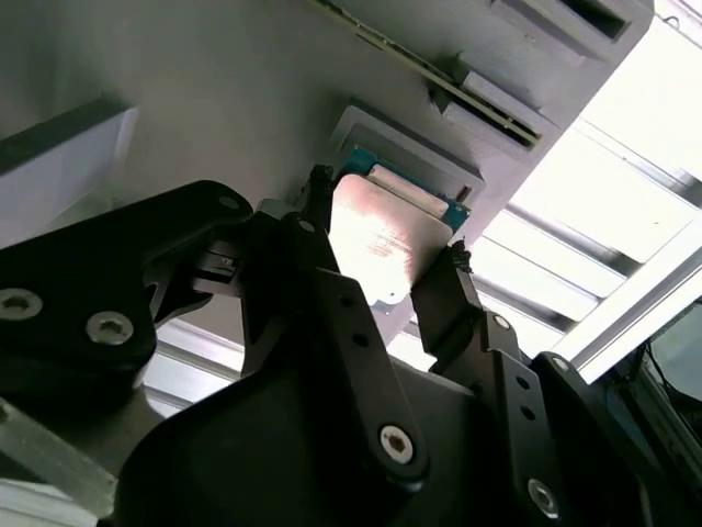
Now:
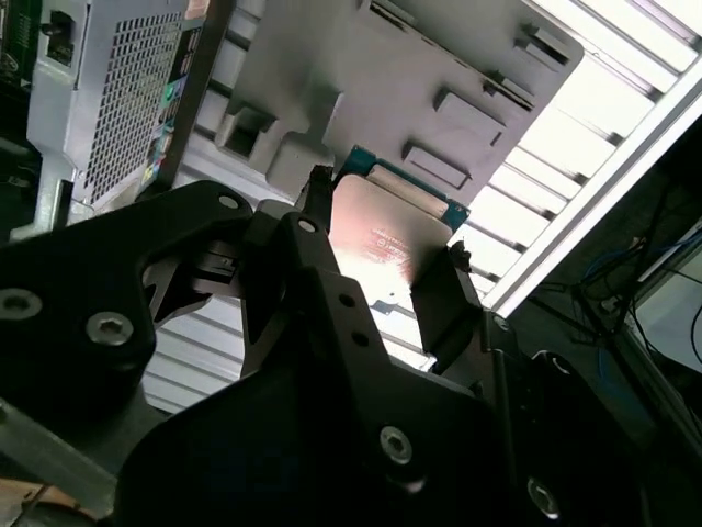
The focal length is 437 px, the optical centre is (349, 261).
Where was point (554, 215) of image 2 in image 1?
[572, 323]
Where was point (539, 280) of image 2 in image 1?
hidden
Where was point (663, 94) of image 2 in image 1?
out of view
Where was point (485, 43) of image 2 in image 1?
out of view
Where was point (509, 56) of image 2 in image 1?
[483, 23]
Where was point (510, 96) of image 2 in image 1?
[484, 113]
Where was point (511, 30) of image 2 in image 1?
out of view
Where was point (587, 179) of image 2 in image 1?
[637, 265]
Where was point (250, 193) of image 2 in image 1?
hidden
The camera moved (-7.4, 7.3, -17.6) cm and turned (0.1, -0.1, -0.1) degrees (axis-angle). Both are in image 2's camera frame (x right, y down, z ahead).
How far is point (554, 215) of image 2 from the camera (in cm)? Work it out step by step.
Match in image 1: (572, 323)
Lens distortion: small
With the camera's turn undone = (572, 323) rotated by (-0.1, 0.1, 0.1) degrees = (573, 324)
Parallax in y = 324 - 215 = 109 px
Pixels from centre = 324 - 261 = 63 px
Depth = (focal length · move down - pixels from centre · move ahead) / parallax = (437 · 7.3 - 63 · (-17.6)) / 109 = (3190.1 - (-1108.8)) / 109 = 4298.9 / 109 = 39.4 cm
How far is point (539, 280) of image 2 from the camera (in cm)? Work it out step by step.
Match in image 1: hidden, so can't triangulate
Depth ≈ 43.0 cm
